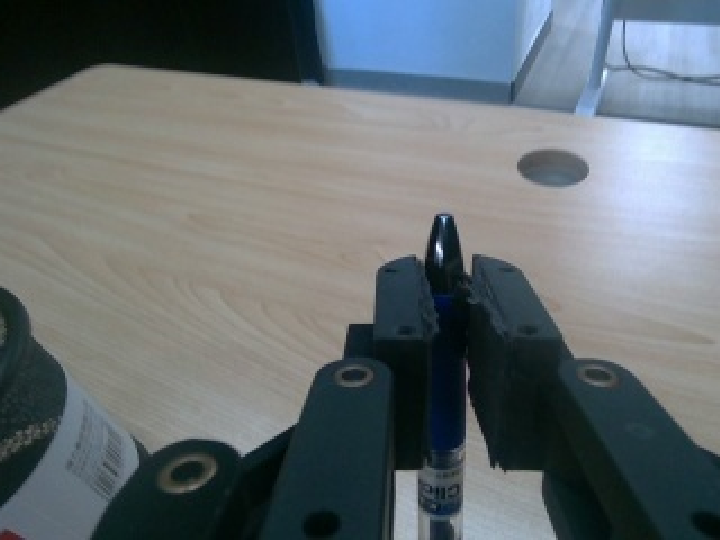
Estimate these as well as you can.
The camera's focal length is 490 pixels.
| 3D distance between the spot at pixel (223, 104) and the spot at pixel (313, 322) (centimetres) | 30.9 |
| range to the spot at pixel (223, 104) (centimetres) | 48.6 |
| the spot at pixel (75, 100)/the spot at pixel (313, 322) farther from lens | spot at pixel (75, 100) |
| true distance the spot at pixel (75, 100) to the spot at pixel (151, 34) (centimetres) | 100.3 |
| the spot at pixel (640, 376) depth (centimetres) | 21.2 |
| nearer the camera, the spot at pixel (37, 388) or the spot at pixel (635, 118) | spot at pixel (37, 388) |
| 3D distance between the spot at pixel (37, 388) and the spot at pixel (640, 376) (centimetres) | 23.0 |
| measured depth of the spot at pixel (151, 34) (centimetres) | 138.7 |
